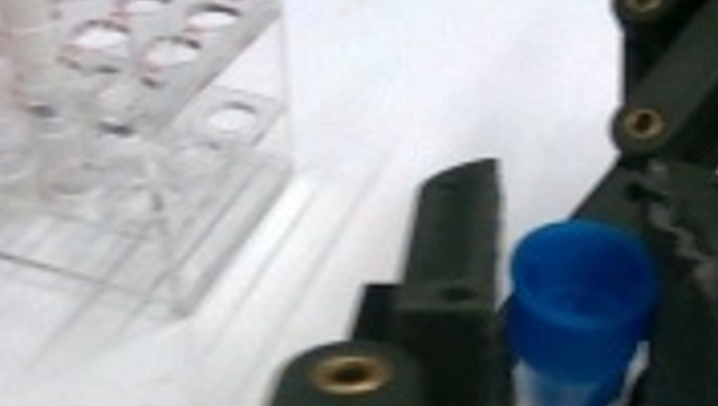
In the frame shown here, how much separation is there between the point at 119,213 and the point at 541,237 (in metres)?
0.229

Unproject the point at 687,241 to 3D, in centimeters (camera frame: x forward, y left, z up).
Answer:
(8.3, -3.2, -0.4)

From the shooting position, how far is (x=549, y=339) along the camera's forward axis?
0.094 m

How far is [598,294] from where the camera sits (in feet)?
0.319

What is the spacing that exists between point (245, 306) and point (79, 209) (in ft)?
0.214

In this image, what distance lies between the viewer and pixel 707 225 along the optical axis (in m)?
0.082

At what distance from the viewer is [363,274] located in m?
0.297

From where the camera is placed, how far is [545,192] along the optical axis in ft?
1.081

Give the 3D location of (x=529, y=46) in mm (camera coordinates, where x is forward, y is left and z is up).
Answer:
(412, -81, 74)

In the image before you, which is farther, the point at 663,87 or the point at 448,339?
the point at 663,87

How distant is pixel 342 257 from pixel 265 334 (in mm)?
41

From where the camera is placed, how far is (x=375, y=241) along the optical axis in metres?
0.310

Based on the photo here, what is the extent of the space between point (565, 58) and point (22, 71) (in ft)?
0.779

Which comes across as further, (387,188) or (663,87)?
(387,188)

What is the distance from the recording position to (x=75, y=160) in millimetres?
269

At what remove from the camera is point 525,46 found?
0.413 metres

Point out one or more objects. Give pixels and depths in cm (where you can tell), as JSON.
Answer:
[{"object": "smooth blue plastic cap", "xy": [578, 310], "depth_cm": 9.5}, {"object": "rack", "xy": [139, 156]}]

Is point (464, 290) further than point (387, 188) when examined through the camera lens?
No
